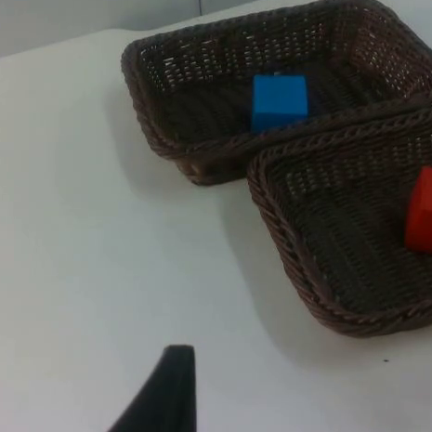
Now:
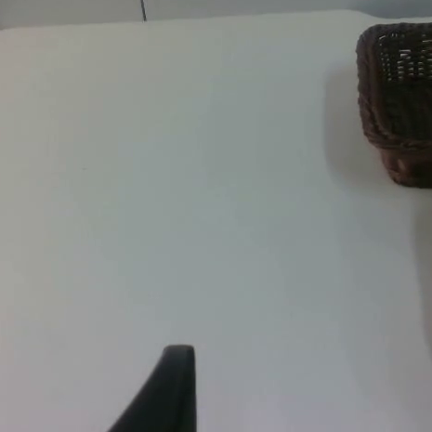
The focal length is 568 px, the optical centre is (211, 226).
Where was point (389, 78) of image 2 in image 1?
[163, 88]
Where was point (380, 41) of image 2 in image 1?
[142, 56]
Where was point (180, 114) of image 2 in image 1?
out of view
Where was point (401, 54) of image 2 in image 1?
[166, 63]
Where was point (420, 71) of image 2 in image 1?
[188, 75]
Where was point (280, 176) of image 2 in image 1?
[85, 210]
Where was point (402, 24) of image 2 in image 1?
[158, 35]
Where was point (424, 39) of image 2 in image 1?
[181, 45]
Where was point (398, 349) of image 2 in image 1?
[239, 343]
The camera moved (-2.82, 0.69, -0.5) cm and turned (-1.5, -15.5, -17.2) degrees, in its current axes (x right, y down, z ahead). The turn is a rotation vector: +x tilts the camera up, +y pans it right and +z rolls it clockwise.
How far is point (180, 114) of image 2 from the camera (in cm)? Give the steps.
In image 1: out of view, so can't triangulate
Estimated depth ≈ 62.4 cm
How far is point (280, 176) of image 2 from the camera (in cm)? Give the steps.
In image 1: (85, 210)
Lens distortion: small
Corrected for the turn = (85, 210) rotated by (1.5, 15.5, 17.2) degrees = (251, 183)
Disparity in x = 251 - 280 = -29 px
Pixels from centre = 251 - 211 = 40 px
Depth = (focal length × move right - pixels from centre × move ahead) / disparity = (568 × (-2.82) - 40 × (-0.5)) / (-29) = (-1601.76 - (-20)) / (-29) = -1581.76 / (-29) = 54.5 cm
